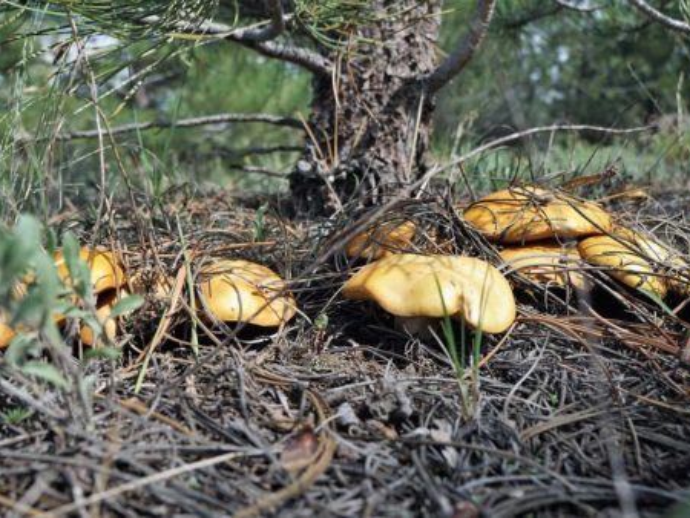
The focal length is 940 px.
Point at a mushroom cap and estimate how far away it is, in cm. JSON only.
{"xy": [437, 288], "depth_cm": 45.2}
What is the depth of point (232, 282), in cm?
49.8
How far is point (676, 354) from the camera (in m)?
0.471
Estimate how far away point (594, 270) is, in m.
0.520
